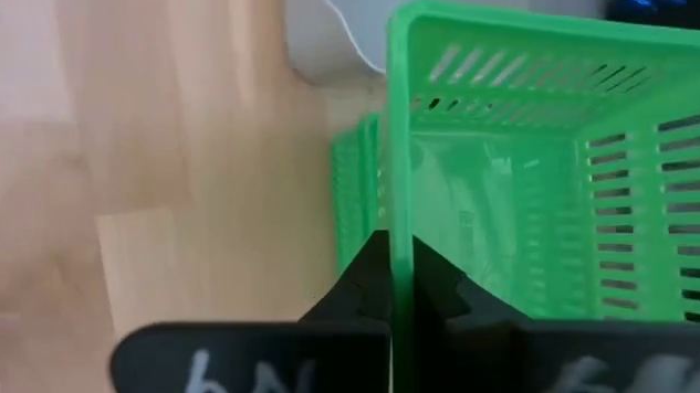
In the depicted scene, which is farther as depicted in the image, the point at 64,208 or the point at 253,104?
the point at 253,104

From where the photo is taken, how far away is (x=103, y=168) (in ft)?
0.581

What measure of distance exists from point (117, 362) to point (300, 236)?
210mm

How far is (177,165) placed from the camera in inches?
7.72

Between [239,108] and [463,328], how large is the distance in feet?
0.626

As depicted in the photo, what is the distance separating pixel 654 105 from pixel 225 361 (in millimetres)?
200

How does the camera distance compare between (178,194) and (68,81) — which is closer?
(68,81)

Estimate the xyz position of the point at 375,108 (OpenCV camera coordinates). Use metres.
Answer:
(0.019, -0.066, 0.269)

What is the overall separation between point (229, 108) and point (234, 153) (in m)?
0.026

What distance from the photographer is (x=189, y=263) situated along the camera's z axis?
0.674 ft

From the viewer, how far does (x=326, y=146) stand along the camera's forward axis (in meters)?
0.249

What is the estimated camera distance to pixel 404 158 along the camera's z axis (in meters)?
0.088

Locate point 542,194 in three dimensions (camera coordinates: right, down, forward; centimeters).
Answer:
(10.3, -0.1, 19.2)

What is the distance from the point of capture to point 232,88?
0.209 metres

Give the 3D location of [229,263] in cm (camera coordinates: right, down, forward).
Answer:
(-7.3, 4.1, 21.8)

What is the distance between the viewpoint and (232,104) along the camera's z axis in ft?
0.689

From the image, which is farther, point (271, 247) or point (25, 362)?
point (271, 247)

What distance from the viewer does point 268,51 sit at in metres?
0.218

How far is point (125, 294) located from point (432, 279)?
0.587 ft

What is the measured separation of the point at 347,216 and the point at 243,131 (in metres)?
0.083

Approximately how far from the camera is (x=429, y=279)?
78 millimetres
